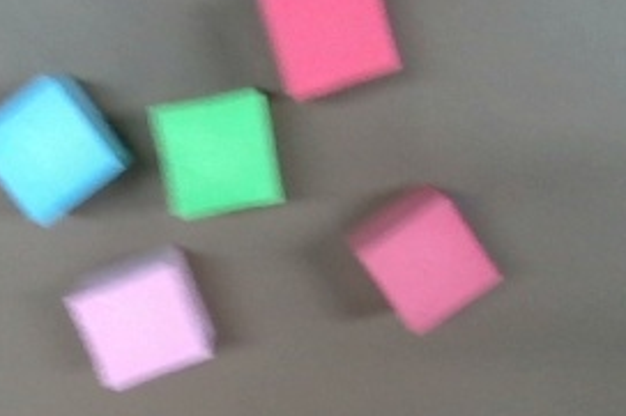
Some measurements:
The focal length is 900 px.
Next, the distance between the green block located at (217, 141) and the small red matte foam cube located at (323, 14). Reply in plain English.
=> Around 8.9 cm, point to point.
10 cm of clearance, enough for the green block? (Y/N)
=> Y
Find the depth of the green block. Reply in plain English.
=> 49.8 cm, roughly.
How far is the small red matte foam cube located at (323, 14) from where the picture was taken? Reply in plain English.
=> Close to 47.9 cm.
